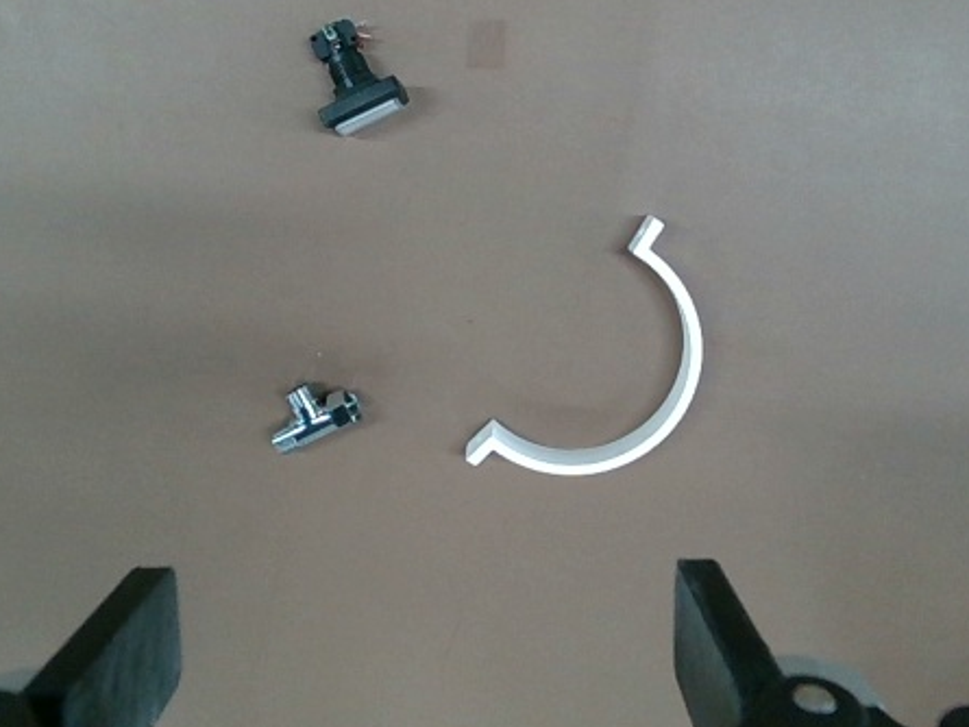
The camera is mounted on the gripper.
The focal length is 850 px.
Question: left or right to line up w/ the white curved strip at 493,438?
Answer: My answer: right.

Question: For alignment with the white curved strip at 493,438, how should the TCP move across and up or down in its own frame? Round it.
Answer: Go 0.02 m right and 0.08 m down.

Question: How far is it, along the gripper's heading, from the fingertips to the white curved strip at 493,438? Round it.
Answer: The white curved strip at 493,438: 0.37 m.

